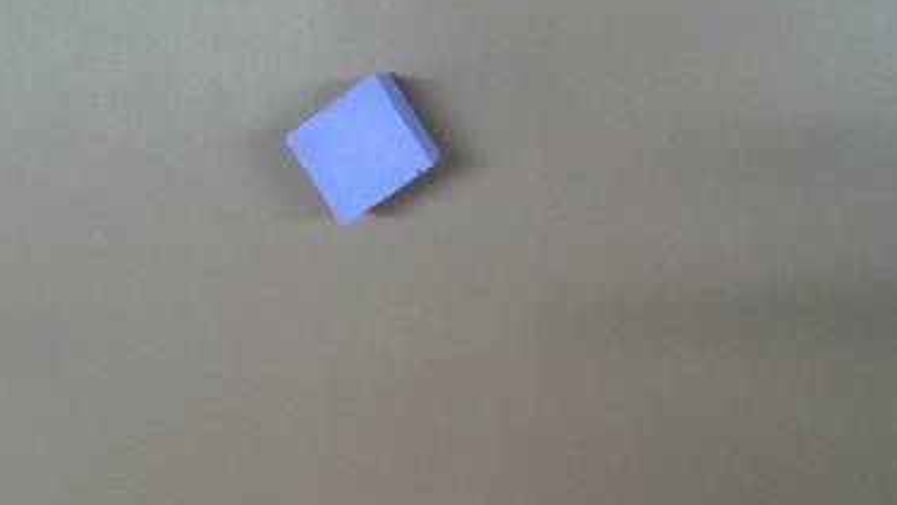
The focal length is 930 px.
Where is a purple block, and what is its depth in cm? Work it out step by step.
Pixel: (362, 149)
Edge pixels: (314, 179), (412, 114)
Size in pixels = sqrt((412 - 314)^2 + (179 - 114)^2) = 118 px
Actual size ≈ 6.4 cm
Depth = focal length * actual size / size in pixels = 930 * 6.4 / 118 = 50.4 cm
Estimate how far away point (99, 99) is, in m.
0.57
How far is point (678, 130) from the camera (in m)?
0.55
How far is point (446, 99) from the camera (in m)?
0.55
